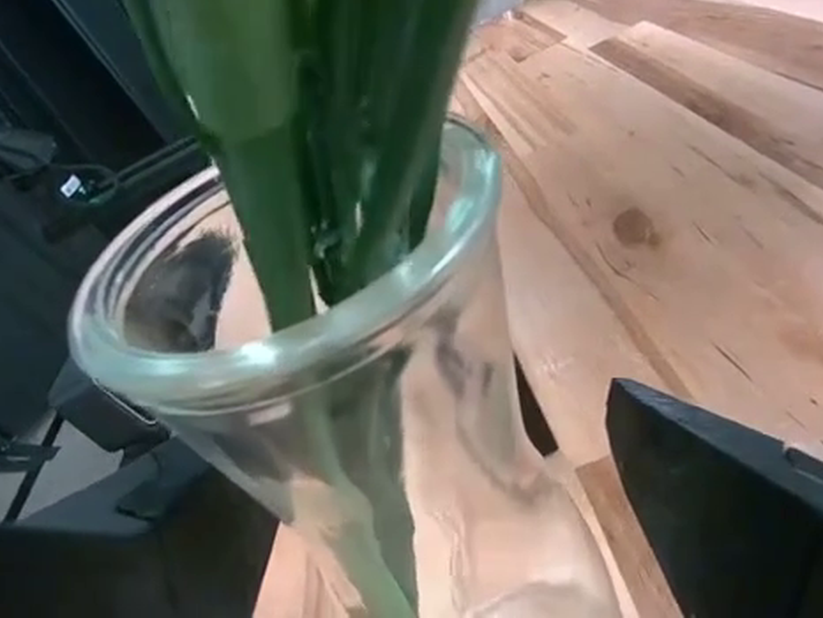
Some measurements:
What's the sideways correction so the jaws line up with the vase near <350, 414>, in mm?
Left 17 mm
